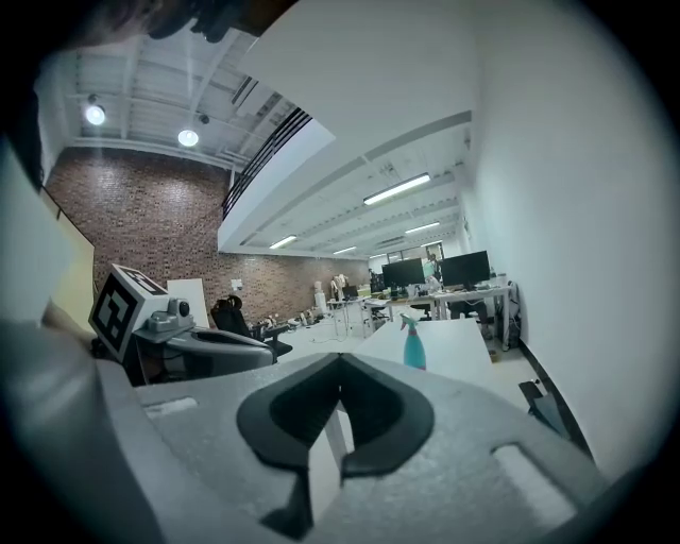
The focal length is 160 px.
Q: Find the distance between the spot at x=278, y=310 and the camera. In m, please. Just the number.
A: 4.94
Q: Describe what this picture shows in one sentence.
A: A fisheye view past a gripper's dark fingers shows a bright workspace with a white table in front, desks with monitors further back, a patterned brick wall and an upper level with a railing.
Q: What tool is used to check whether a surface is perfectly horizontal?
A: A spirit level
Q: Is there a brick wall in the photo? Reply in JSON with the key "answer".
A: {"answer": "yes"}
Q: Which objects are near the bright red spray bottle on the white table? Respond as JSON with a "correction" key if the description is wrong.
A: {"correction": "The spray bottle is not red; it is teal or blue-green."}
